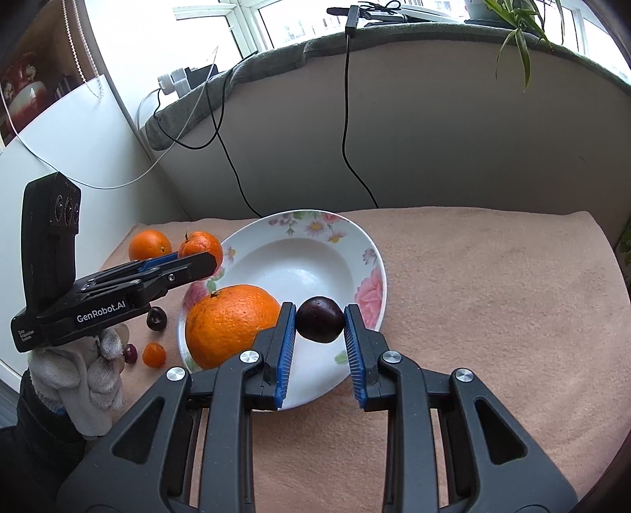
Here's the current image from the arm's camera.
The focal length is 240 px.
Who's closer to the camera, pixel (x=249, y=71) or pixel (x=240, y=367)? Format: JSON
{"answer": "pixel (x=240, y=367)"}
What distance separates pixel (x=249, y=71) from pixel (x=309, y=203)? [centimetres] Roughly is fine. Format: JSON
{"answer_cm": 26}
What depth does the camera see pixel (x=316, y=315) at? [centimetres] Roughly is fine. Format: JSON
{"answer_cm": 11}
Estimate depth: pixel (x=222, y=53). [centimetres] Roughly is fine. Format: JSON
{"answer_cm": 71}
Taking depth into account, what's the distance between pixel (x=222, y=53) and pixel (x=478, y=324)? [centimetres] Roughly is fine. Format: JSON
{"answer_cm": 116}
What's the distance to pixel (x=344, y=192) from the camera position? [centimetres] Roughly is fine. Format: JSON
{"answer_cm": 41}
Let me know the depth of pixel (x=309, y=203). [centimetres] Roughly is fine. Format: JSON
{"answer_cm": 45}
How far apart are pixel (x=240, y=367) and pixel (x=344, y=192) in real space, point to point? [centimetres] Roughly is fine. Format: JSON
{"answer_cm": 37}
